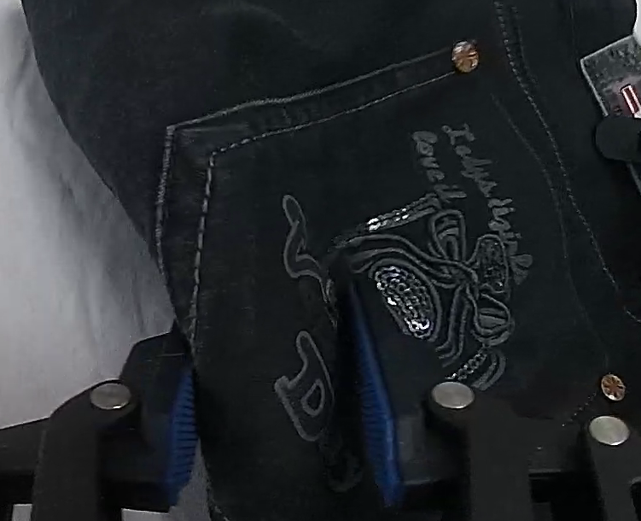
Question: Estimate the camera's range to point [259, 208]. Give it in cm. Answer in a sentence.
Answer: The range from the camera to point [259, 208] is 10.8 cm.

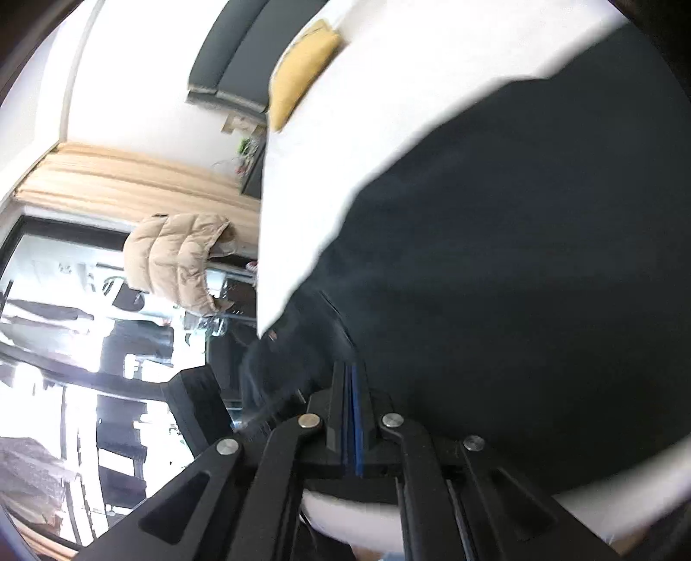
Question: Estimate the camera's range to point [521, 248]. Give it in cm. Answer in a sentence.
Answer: The range from the camera to point [521, 248] is 9.9 cm.

